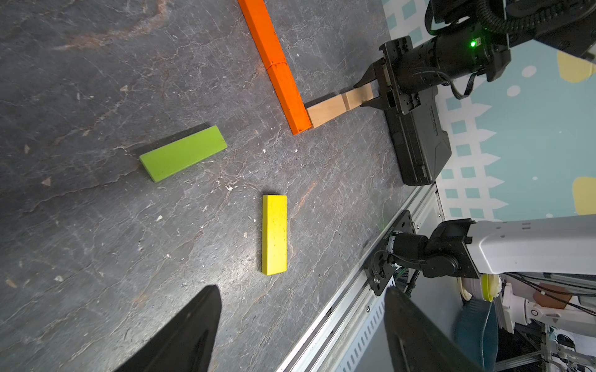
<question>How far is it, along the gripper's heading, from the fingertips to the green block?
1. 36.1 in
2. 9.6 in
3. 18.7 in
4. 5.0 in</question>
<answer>4</answer>
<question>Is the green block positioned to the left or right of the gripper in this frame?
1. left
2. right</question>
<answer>1</answer>
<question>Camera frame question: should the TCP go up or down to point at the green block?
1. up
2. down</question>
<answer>1</answer>
